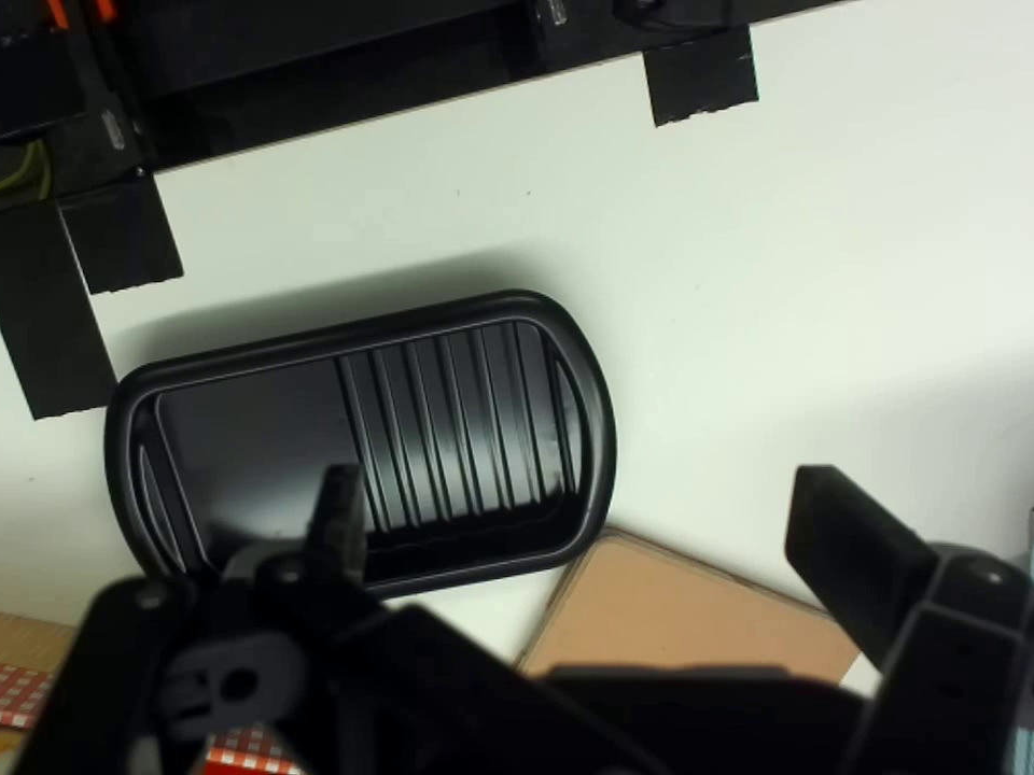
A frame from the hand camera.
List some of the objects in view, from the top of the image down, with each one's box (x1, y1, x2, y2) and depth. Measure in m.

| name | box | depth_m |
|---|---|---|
| black rectangular tray | [106, 292, 616, 595] | 0.421 |
| brown cutting board | [520, 532, 857, 684] | 0.443 |

